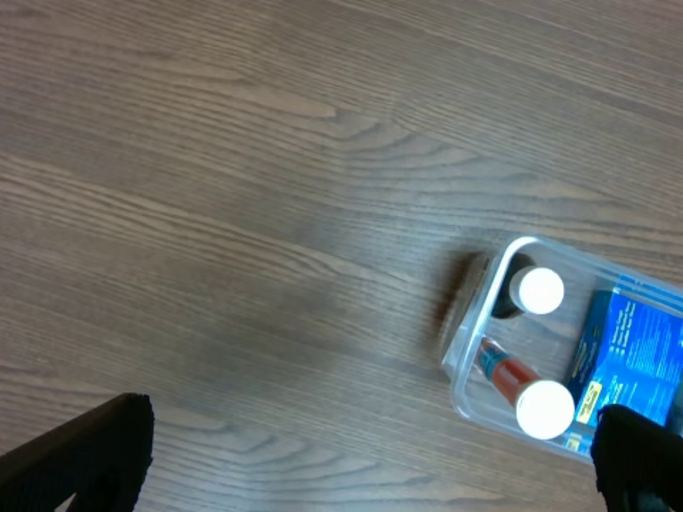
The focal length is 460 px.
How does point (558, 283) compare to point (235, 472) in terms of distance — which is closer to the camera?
point (558, 283)

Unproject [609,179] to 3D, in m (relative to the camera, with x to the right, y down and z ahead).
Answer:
(0.243, -0.069, 0.401)

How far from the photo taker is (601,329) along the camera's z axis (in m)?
0.368

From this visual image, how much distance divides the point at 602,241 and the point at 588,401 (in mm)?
142

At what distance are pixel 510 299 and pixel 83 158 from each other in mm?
358

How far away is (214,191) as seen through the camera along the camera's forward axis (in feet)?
1.301

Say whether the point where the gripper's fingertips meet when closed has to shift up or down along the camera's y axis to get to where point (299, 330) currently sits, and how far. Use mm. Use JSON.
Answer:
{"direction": "down", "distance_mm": 30}

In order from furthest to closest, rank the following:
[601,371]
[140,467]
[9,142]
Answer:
[9,142], [601,371], [140,467]

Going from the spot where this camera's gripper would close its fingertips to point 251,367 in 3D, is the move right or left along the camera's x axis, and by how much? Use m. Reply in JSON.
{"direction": "left", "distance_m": 0.081}

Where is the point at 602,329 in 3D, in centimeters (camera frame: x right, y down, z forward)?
(21.6, 6.1, 36.6)

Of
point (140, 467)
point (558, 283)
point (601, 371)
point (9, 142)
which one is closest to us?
point (140, 467)

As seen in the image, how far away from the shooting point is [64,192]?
39.5cm

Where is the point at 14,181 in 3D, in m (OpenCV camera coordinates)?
(-0.267, -0.061, 0.395)

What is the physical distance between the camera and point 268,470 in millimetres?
398

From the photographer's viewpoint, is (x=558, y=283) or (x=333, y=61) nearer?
(x=558, y=283)

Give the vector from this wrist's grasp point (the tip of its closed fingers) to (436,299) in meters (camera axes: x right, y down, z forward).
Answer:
(0.077, 0.004, 0.304)

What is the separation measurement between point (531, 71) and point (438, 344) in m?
0.256

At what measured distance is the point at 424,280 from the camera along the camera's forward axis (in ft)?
1.309

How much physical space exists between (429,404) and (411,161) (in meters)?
0.213

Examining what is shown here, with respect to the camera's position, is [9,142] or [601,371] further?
[9,142]

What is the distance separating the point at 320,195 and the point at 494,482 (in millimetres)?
296

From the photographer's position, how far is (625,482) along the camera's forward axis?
81 millimetres

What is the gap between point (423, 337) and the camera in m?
0.399

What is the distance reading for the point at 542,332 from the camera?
0.400m

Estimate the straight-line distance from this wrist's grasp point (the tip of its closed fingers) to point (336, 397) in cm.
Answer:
31.6

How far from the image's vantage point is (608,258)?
15.82 inches

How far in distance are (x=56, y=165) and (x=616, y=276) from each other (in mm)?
489
